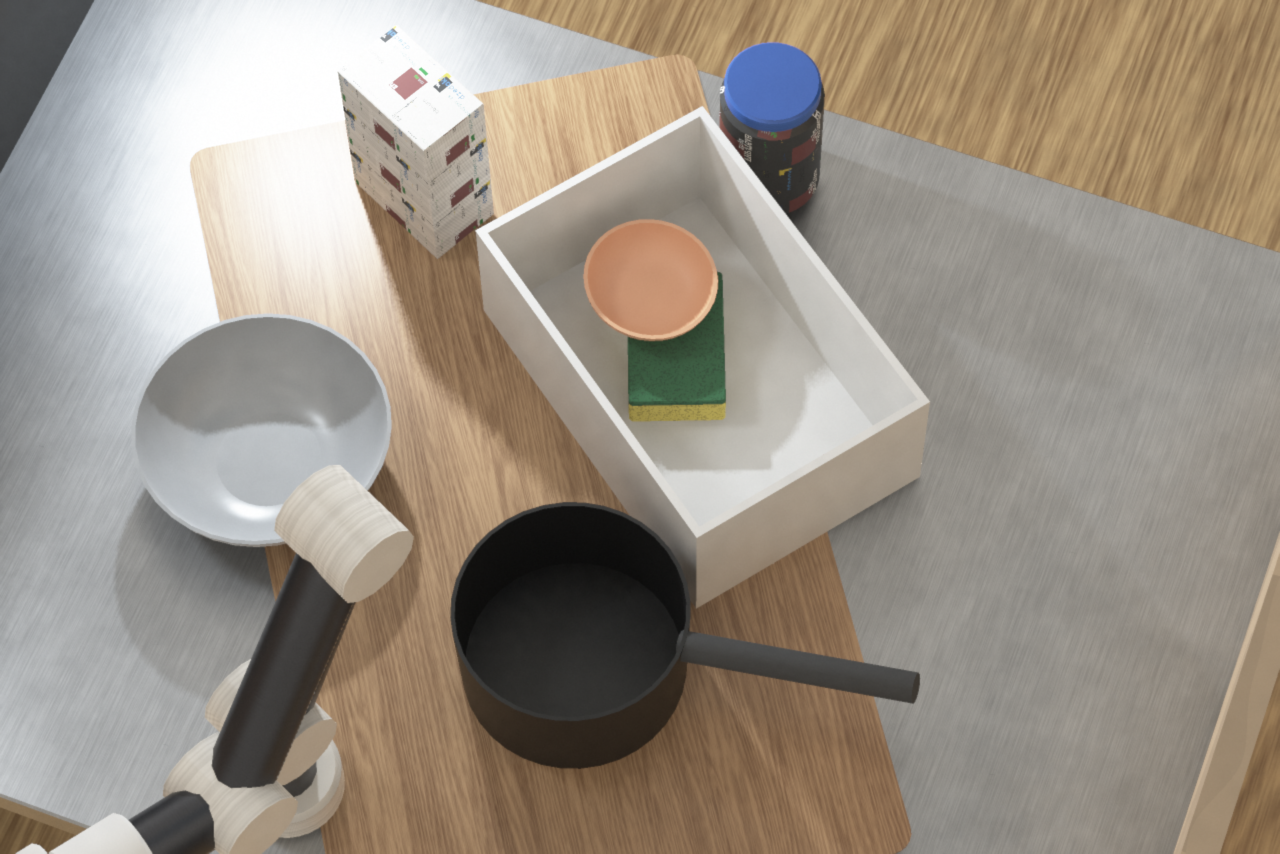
Question: Determine whether point 827,98 or the pot at 601,638 is closer to the camera.
Answer: pot at 601,638

Question: Which one is deeper in the image, the box at 417,141 or point 897,130?
Answer: point 897,130

Question: Give the depth of the jar at 776,119 relative to the camera. (in meters) Just the number.
Answer: 2.61

Question: Range to the bowl at 256,422? (in meters) Just the number.
Answer: 2.64

